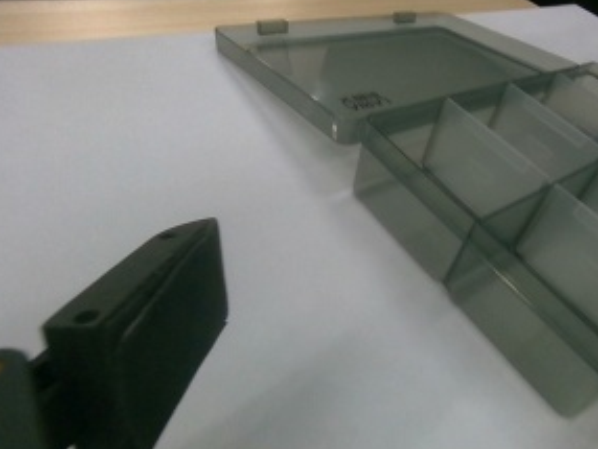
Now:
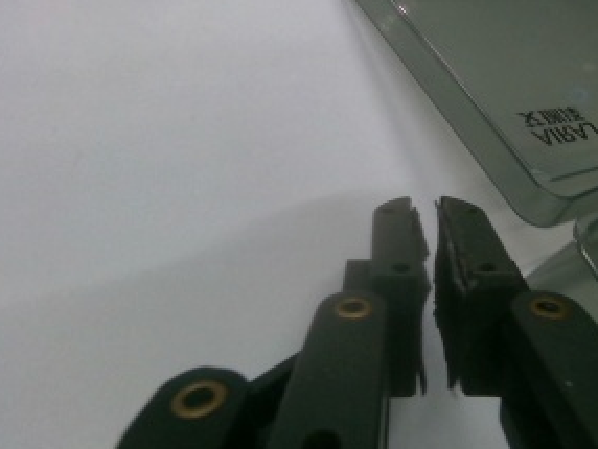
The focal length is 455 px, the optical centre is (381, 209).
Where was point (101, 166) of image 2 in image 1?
[82, 163]
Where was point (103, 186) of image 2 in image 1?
[86, 172]
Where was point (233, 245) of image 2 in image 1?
[172, 190]
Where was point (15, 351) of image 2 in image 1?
[52, 249]
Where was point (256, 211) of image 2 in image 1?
[183, 174]
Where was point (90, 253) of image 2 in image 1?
[86, 203]
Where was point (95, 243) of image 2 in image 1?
[87, 198]
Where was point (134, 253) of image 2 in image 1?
[112, 200]
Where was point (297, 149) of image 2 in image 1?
[205, 142]
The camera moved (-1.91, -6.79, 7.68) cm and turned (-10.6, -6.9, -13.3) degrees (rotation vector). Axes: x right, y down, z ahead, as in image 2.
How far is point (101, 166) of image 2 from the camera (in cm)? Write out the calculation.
In image 1: (82, 163)
Lens distortion: small
Without the rotation = (82, 163) rotated by (10.6, 6.9, 13.3) degrees = (170, 21)
Disparity in y = 21 − 166 = -145 px
Pixels from centre = 21 − 209 = -188 px
Depth = (focal length × move down − pixels from centre × move ahead) ÷ disparity = (455 × (-6.79) − (-188) × 7.68) ÷ (-145) = (-3089.45 − (-1443.84)) ÷ (-145) = -1645.61 ÷ (-145) = 11.3 cm
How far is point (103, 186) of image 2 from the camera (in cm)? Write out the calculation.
In image 1: (86, 172)
Lens distortion: small
Without the rotation = (86, 172) rotated by (10.6, 6.9, 13.3) degrees = (172, 31)
Disparity in y = 31 − 186 = -155 px
Pixels from centre = 31 − 209 = -178 px
Depth = (focal length × move down − pixels from centre × move ahead) ÷ disparity = (455 × (-6.79) − (-178) × 7.68) ÷ (-155) = (-3089.45 − (-1367.04)) ÷ (-155) = -1722.41 ÷ (-155) = 11.1 cm
